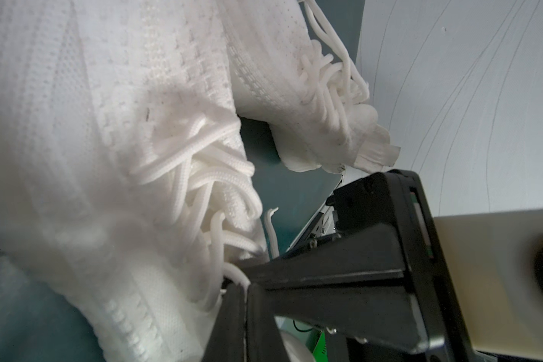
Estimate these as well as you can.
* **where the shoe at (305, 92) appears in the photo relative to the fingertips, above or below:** above
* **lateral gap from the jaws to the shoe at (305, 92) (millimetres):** 38 to the right
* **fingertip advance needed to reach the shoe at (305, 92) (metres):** 0.104
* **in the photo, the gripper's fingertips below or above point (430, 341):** above
